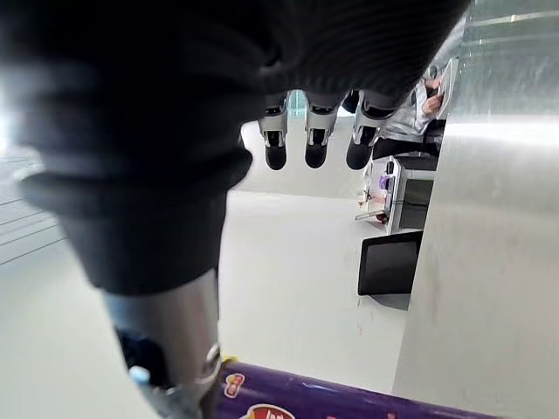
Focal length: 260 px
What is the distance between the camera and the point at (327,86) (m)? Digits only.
0.08

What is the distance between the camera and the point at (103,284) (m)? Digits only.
0.06

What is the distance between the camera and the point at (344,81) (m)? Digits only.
0.08

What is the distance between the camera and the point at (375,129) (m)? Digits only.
0.15

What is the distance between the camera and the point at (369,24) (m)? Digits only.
0.06

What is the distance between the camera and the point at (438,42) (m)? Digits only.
0.07

